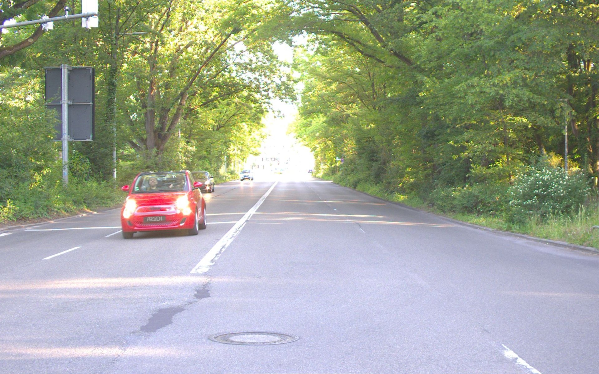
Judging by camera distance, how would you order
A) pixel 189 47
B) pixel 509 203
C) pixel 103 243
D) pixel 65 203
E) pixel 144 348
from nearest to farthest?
pixel 144 348
pixel 103 243
pixel 509 203
pixel 65 203
pixel 189 47

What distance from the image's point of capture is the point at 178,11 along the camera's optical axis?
206 feet

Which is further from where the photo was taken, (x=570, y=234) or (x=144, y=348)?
(x=570, y=234)

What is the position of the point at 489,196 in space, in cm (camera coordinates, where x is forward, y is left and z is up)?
(3164, -567, -39)

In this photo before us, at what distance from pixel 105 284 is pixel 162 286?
950 mm

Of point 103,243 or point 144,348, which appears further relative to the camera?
point 103,243

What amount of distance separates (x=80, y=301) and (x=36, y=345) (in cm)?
321

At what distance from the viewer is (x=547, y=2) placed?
1313 inches

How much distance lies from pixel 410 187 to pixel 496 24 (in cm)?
1892

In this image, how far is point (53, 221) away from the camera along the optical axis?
3253 centimetres

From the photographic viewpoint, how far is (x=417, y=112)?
48.1m

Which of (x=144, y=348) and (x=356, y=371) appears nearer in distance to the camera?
(x=356, y=371)

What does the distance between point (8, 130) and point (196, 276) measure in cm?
2220

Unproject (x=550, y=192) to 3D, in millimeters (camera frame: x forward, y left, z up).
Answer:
(25113, -5941, -216)

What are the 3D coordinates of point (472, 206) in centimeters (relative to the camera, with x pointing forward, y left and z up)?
(3223, -527, -70)

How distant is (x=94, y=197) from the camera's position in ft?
135

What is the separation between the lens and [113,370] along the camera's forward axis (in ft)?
25.9

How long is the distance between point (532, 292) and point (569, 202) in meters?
12.4

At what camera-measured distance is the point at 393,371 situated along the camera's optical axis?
7918mm

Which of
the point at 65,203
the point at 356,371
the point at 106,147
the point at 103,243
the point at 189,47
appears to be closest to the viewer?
the point at 356,371

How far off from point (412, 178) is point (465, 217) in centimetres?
2025

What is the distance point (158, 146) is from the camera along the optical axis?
70.4 metres

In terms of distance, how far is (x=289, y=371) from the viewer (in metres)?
7.80
